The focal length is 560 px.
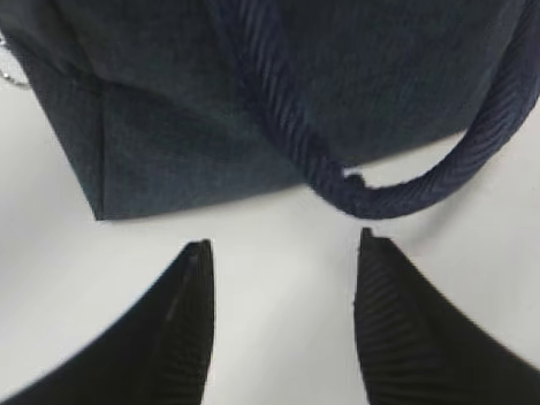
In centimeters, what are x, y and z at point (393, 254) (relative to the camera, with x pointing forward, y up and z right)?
(10.9, -1.0, 2.4)

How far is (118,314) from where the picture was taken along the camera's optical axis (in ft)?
0.853

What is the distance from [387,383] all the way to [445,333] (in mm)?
21

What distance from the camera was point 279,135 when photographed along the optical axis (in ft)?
0.503

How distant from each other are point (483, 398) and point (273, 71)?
0.099m

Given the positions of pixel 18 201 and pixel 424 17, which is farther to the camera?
pixel 18 201

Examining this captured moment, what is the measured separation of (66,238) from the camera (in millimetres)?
278

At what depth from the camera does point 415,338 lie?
8.2 cm

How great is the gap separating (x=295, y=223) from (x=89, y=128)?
0.113 m

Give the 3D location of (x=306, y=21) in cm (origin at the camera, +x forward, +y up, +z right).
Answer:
(16.9, 5.5, 1.1)

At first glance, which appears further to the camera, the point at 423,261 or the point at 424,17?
the point at 423,261

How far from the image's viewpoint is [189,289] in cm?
9.7

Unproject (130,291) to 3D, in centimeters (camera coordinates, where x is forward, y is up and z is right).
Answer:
(26.5, -4.0, -6.3)

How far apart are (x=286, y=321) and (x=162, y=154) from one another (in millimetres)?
95

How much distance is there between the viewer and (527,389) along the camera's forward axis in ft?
0.226

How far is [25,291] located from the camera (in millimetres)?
265

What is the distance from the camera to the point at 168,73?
170mm

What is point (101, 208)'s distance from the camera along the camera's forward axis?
9.86 inches

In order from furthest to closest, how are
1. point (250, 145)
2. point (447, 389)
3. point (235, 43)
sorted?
point (250, 145) > point (235, 43) > point (447, 389)

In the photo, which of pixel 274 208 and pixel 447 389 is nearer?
pixel 447 389

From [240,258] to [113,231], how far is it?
6.3 centimetres

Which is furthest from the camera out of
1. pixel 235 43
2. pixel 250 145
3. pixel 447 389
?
pixel 250 145

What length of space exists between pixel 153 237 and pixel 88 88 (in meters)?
0.102
